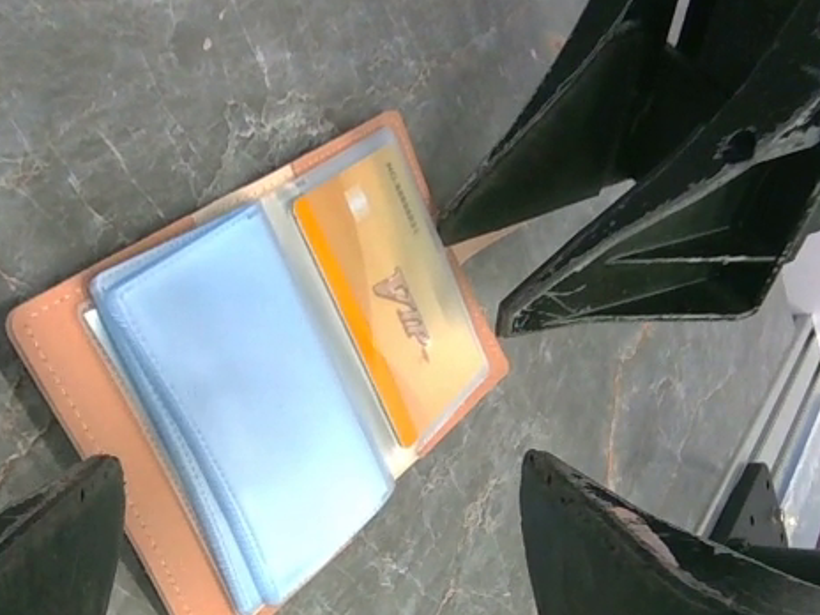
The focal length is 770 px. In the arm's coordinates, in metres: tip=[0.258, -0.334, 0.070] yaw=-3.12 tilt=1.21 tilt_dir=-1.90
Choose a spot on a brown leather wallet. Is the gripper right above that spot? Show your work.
Brown leather wallet: pixel (53, 340)
Going straight down, the gripper lands at: (188, 482)
Offset right in the image ≈ -0.035 m
Offset up in the image ≈ 0.030 m
Image right, in the arm's axes = (cos(yaw), sin(yaw)) = (cos(-3.12), sin(-3.12)) = (-1.000, -0.022)
Image up, in the arm's axes = (-sin(yaw), cos(yaw)) = (0.022, -1.000)
Move = offset right × image right + offset up × image up = -0.035 × (-1.000, -0.022) + 0.030 × (0.022, -1.000) = (0.036, -0.029) m
Target = tip + move = (0.258, -0.334) + (0.036, -0.029) = (0.294, -0.363) m
Distance to move = √(0.036² + (-0.029)²) = 0.046 m
Lined up (within 0.02 m)? 0.046 ≥ 0.02, so no
